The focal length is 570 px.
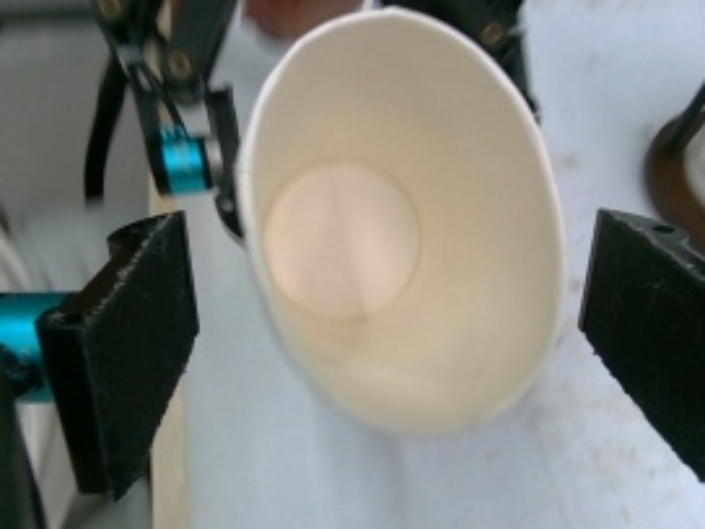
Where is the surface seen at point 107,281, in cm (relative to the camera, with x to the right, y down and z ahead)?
(-3.5, 0.2, 8.1)

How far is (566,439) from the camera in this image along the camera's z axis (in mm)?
227

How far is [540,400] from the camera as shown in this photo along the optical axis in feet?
0.771

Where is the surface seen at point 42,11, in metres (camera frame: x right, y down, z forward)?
(-0.750, -0.612, 1.356)

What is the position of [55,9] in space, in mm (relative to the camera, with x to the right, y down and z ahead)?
(-729, -627, 1376)

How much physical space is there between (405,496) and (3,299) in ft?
0.564

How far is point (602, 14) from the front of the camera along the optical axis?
37.0cm

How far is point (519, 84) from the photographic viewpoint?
0.168m

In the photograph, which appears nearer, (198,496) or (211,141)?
(211,141)

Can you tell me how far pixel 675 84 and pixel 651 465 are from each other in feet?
0.755

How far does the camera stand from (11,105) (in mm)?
1211

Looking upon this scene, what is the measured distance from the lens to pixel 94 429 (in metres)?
0.072

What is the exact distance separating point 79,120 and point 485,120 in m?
1.249

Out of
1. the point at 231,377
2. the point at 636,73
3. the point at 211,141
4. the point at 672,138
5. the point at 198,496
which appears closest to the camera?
the point at 211,141

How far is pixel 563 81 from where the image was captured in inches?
13.26

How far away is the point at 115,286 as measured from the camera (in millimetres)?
79

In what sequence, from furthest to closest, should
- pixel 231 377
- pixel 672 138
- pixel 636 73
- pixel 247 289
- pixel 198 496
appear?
pixel 636 73, pixel 672 138, pixel 247 289, pixel 231 377, pixel 198 496

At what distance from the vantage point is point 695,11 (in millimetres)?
372

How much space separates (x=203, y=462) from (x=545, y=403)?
0.467ft

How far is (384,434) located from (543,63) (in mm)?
246

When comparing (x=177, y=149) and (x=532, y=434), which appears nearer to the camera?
(x=177, y=149)

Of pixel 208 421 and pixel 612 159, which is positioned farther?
pixel 612 159

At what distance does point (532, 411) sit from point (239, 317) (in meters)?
0.133
